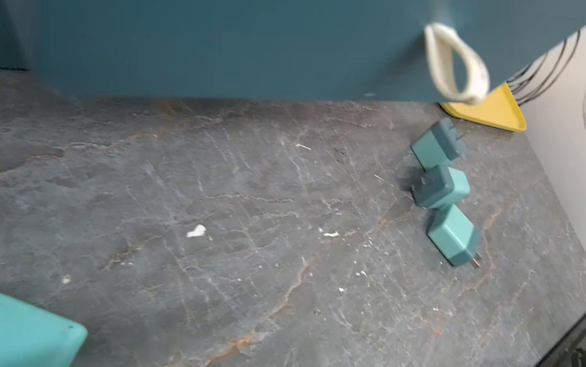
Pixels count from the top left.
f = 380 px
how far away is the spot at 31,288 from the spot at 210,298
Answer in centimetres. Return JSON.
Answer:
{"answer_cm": 7.6}
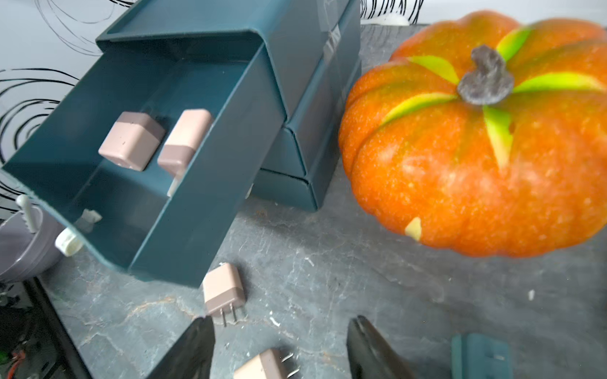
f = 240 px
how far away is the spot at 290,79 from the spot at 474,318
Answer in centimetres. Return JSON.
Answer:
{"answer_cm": 25.9}
